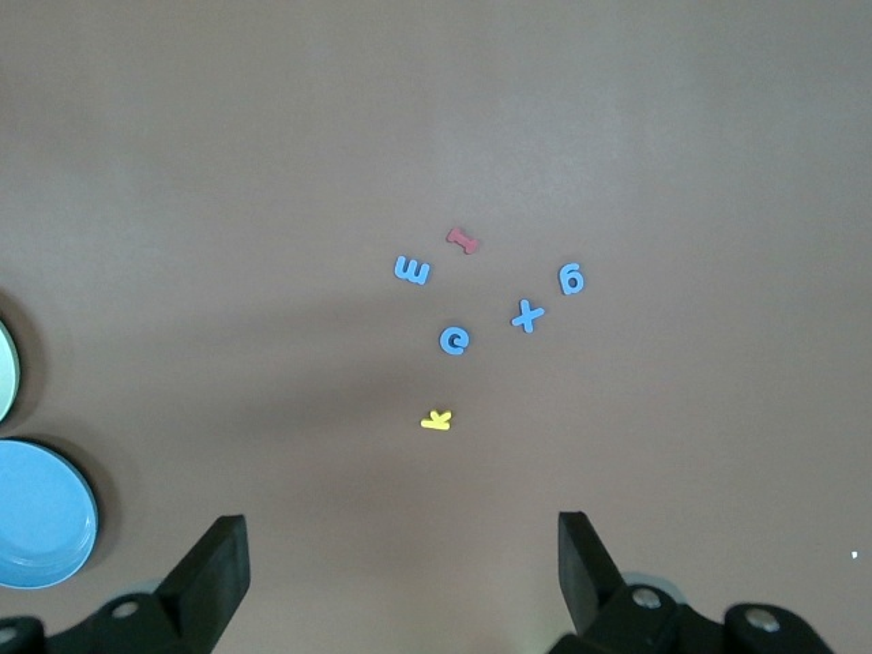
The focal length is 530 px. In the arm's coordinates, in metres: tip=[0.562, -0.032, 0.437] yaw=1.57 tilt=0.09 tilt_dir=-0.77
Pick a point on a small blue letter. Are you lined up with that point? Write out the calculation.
Small blue letter: pixel (455, 337)
Going straight down, the gripper lands at: (449, 312)
Offset right in the picture ≈ 0.007 m
Offset up in the picture ≈ -0.028 m
Picture right, in the arm's axes = (cos(yaw), sin(yaw)) = (cos(1.57), sin(1.57)) = (0.001, 1.000)
Picture up, in the arm's axes = (-sin(yaw), cos(yaw)) = (-1.000, 0.001)
Move = offset right × picture right + offset up × picture up = 0.007 × (0.001, 1.000) + (-0.028) × (-1.000, 0.001) = (0.028, 0.007) m
New position = tip + move = (0.562, -0.032) + (0.028, 0.007) = (0.590, -0.025) m
Distance to move = √(0.028² + 0.007²) = 0.029 m
Lined up (within 0.02 m)? 0.029 ≥ 0.02, so no
